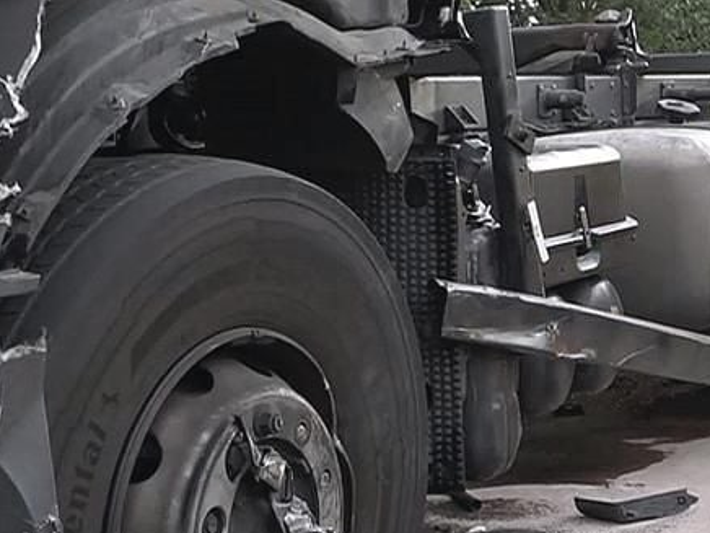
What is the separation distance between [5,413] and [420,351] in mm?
1388

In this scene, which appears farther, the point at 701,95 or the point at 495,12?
the point at 701,95

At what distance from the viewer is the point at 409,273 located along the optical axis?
361 centimetres

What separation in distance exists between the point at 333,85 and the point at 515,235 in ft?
3.00

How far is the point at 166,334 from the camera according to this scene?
2623mm

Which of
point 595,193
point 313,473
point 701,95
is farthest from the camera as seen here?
point 701,95

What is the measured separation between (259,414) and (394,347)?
47 cm

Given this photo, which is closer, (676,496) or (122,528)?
(122,528)

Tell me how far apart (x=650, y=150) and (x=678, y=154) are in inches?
3.2

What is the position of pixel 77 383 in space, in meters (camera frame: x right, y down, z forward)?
(-0.38, 0.16, 2.45)

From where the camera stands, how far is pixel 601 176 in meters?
4.50

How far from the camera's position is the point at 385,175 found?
3.52m

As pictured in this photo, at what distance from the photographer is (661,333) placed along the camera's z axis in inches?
173

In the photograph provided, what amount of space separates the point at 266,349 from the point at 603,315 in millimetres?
1373

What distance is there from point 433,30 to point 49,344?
5.40 feet

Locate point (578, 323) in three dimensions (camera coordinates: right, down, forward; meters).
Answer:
(0.50, 0.13, 3.98)

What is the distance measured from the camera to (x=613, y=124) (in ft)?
19.1

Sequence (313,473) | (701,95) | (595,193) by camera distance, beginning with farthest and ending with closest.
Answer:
(701,95) → (595,193) → (313,473)

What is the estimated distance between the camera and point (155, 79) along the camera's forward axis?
255 cm

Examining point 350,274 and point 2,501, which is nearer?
point 2,501

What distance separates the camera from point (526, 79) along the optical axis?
564 centimetres

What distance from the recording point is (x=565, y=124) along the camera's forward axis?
5.48 metres

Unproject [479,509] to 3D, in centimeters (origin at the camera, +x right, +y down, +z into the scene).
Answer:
(35, 68, 498)
